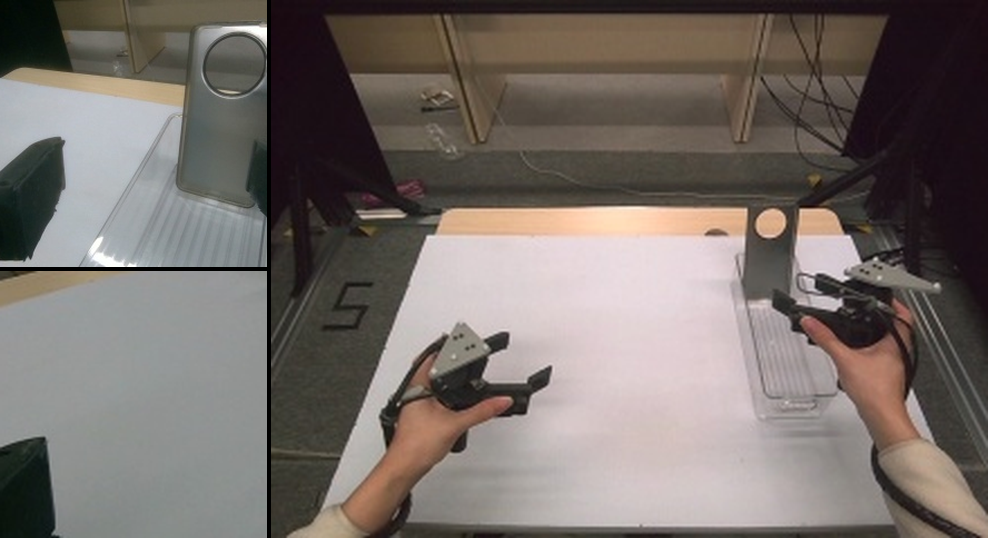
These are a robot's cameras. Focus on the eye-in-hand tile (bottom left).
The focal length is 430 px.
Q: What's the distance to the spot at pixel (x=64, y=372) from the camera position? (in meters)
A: approx. 0.319 meters
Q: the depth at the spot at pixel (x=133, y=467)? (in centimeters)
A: approx. 24.6 centimeters
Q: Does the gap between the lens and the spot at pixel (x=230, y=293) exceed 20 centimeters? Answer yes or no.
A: yes
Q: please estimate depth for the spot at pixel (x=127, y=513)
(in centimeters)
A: approx. 22.2 centimeters
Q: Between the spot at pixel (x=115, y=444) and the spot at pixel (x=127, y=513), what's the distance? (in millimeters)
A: approx. 52 millimeters
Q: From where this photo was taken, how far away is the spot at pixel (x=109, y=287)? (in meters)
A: approx. 0.428 meters
